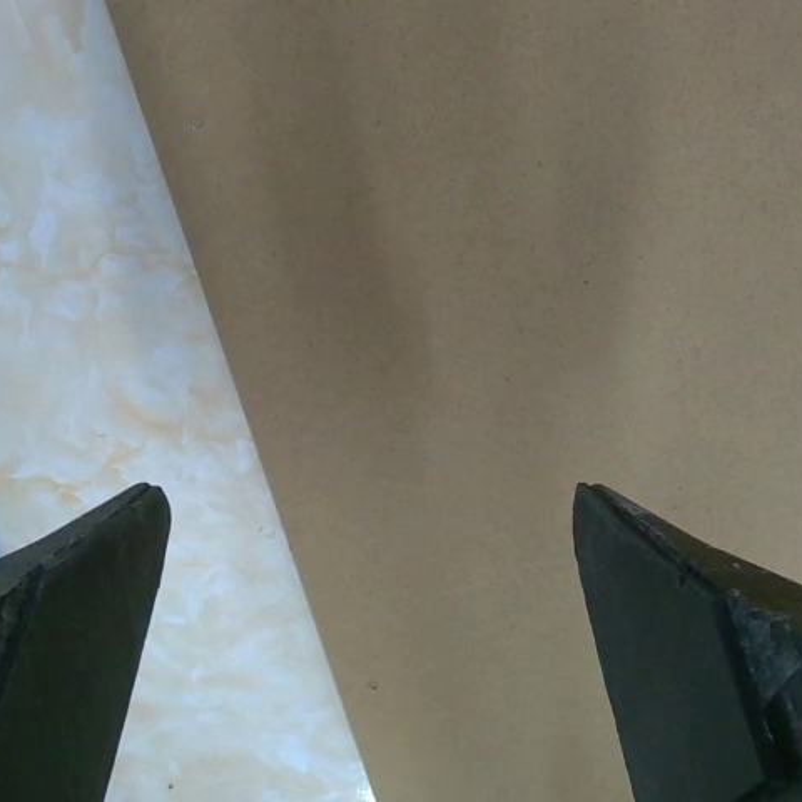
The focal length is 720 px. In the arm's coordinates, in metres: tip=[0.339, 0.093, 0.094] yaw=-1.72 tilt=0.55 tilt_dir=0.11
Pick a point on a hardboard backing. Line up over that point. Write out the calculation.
Hardboard backing: pixel (634, 246)
Going straight down, the gripper lands at: (407, 384)
Error right in the picture ≈ 0.060 m
Error up in the picture ≈ 0.042 m
Picture right, in the arm's axes = (cos(yaw), sin(yaw)) = (cos(-1.72), sin(-1.72)) = (-0.149, -0.989)
Picture up, in the arm's axes = (-sin(yaw), cos(yaw)) = (0.989, -0.149)
Move = error right × picture right + error up × picture up = 0.060 × (-0.149, -0.989) + 0.042 × (0.989, -0.149) = (0.033, -0.066) m
Target = tip + move = (0.339, 0.093) + (0.033, -0.066) = (0.372, 0.027) m
Length of the move = √(0.033² + (-0.066)²) = 0.074 m
Lined up before the move (within 0.02 m)? 0.074 ≥ 0.02, so no
